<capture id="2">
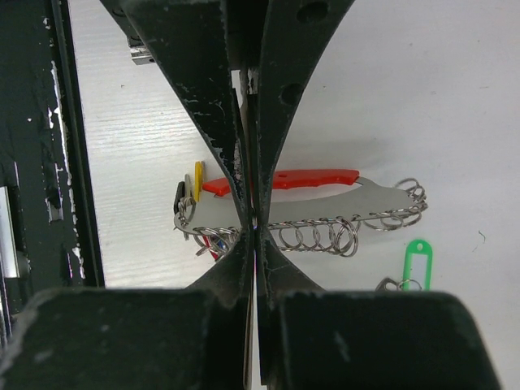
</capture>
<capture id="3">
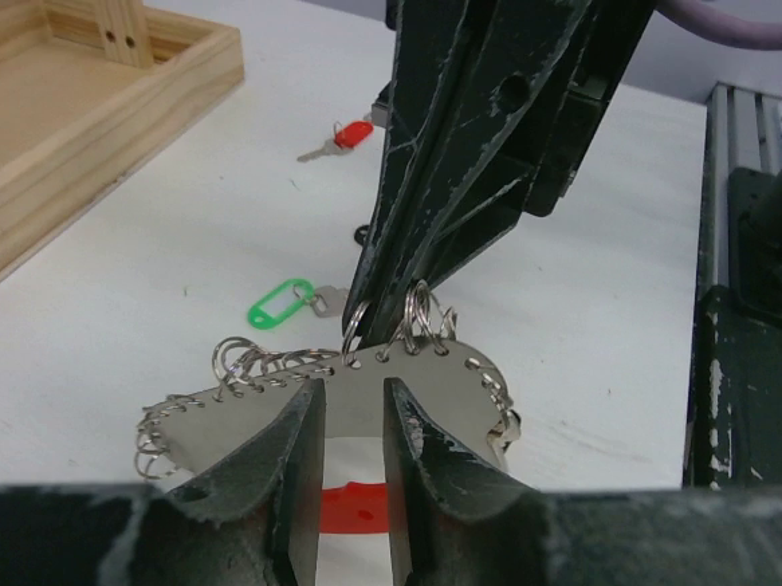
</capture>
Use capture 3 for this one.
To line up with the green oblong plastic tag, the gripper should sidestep left.
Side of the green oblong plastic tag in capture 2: right.
